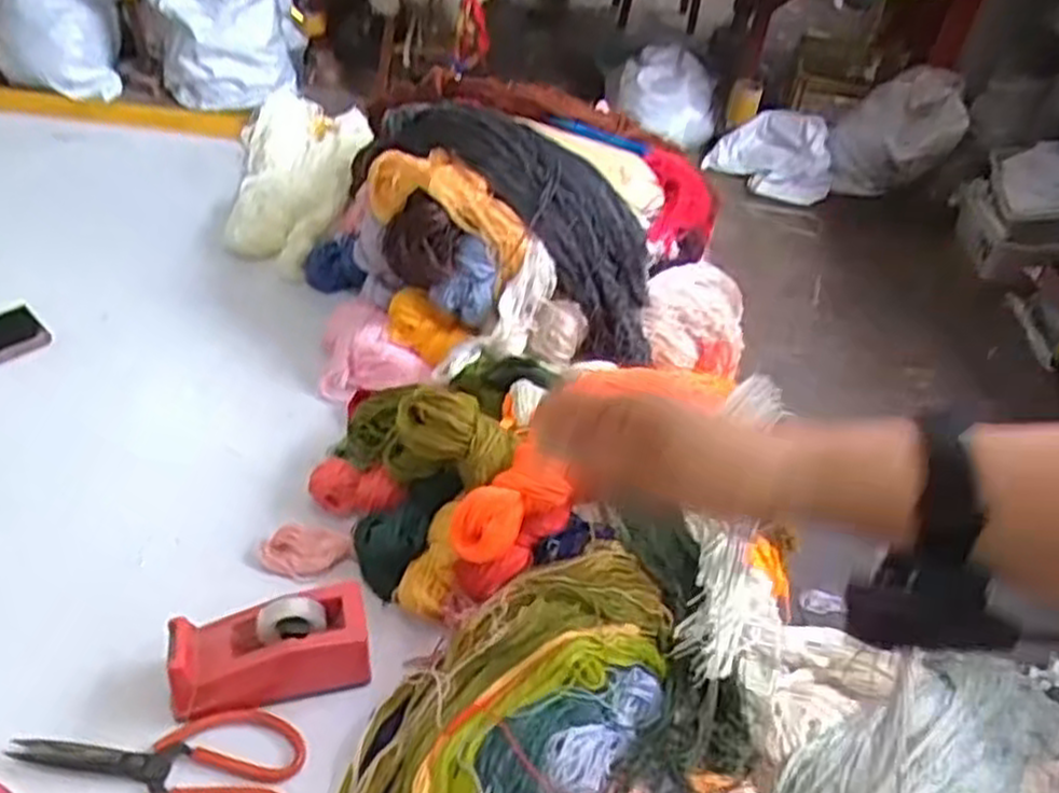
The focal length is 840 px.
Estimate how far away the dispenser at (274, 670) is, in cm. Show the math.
Endpoints: (167, 672), (368, 630)
Real size ≈ 16.1 cm
Size in pixels = √((368 − 167)² + (672 − 630)²) = 205 px
Distance = focal length × real size ÷ size in pixels = 840 × 16.1 ÷ 205 = 66.0 cm
